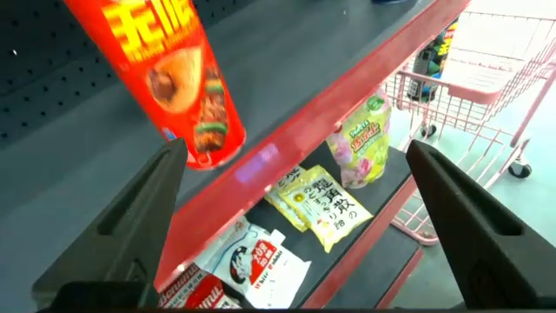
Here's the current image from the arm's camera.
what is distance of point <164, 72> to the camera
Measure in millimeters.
About 187 mm

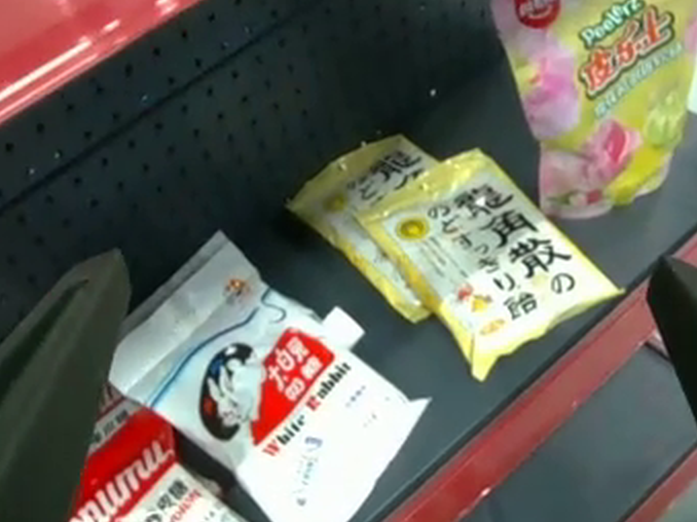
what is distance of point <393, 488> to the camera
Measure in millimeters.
About 463 mm

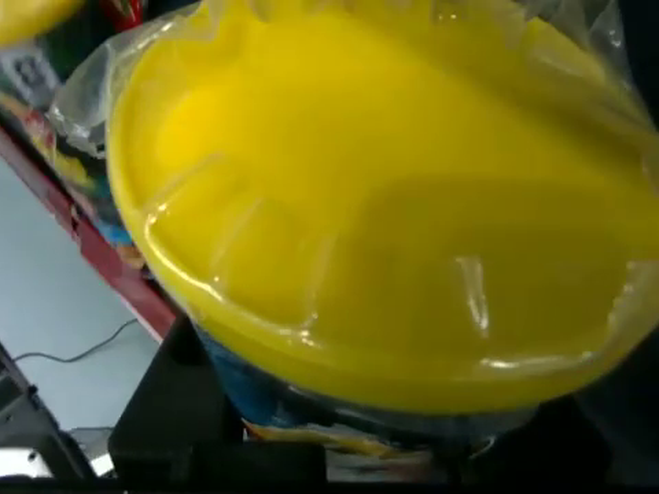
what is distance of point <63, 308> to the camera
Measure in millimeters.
About 1217 mm

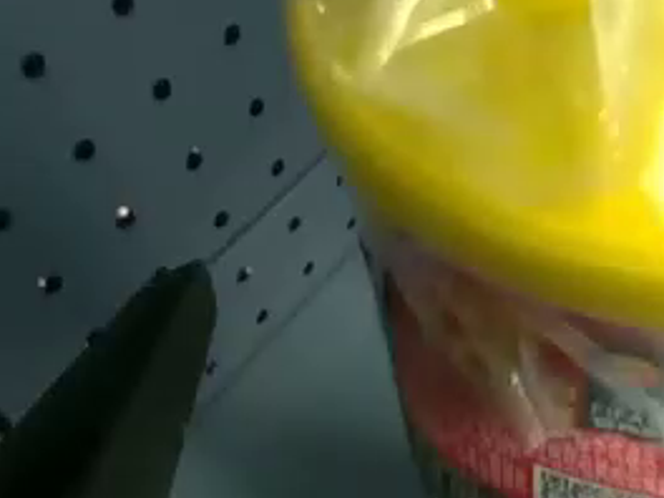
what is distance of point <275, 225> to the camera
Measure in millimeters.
About 296 mm

